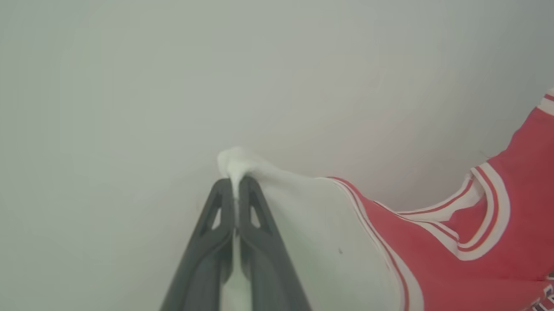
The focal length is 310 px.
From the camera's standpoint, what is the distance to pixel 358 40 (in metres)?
0.306

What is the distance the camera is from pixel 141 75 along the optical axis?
0.250 meters

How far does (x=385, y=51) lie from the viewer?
32.9 centimetres

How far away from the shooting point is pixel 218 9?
0.254 metres

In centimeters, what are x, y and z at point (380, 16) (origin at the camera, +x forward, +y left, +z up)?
(30.3, -9.7, 13.1)

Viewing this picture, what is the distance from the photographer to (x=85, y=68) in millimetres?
234

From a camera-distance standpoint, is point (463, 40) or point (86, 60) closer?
point (86, 60)

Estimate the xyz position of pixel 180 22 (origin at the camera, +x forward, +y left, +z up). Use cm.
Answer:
(24.7, 7.8, 10.8)

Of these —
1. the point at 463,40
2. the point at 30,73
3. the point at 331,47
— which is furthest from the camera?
the point at 463,40

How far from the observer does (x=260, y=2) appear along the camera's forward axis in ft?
0.863

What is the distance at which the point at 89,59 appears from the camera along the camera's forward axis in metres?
0.233

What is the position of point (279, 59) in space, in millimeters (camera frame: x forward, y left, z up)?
(285, -1, 87)

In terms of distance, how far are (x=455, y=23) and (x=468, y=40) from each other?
0.035m

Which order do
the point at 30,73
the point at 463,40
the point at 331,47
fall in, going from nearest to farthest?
the point at 30,73, the point at 331,47, the point at 463,40

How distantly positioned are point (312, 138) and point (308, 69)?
7.5 cm

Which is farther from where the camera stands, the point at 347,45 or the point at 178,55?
the point at 347,45

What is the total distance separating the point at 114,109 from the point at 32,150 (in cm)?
7.8

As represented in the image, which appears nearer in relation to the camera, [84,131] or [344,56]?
[84,131]

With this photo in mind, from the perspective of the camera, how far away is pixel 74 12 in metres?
0.221

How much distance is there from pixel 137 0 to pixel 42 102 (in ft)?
0.365

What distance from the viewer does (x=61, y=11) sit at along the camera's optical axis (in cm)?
21.8

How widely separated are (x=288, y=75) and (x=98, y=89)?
16.6cm

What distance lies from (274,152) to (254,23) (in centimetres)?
11.9
